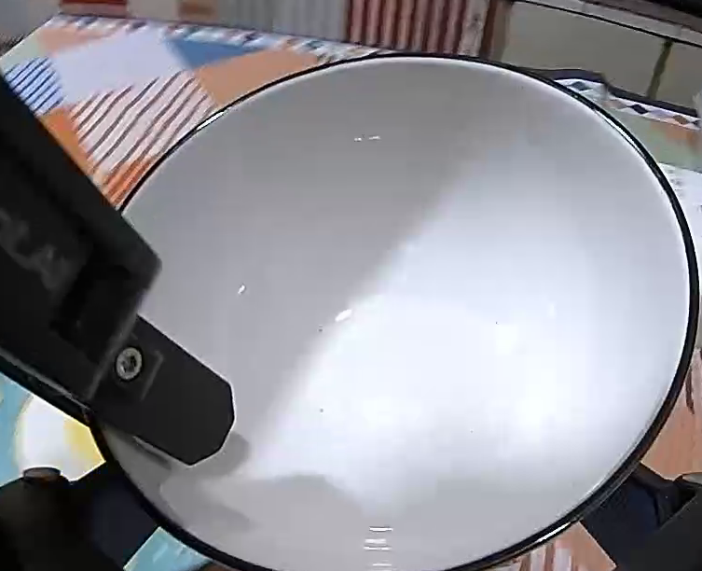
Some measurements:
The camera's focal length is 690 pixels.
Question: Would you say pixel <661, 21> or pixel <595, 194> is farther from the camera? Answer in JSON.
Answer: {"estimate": "pixel <661, 21>"}

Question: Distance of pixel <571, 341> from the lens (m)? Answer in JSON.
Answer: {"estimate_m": 0.131}

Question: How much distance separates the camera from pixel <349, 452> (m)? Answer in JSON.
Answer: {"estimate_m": 0.138}

